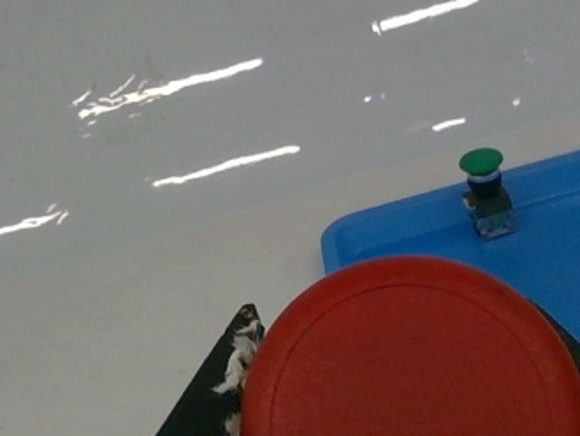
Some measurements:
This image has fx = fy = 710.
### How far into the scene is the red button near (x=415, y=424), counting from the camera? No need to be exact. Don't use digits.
seven centimetres

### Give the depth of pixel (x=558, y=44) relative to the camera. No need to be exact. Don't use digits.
seventy-nine centimetres

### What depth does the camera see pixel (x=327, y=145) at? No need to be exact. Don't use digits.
eighty-two centimetres

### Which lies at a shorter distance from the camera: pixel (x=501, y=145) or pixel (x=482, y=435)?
pixel (x=482, y=435)

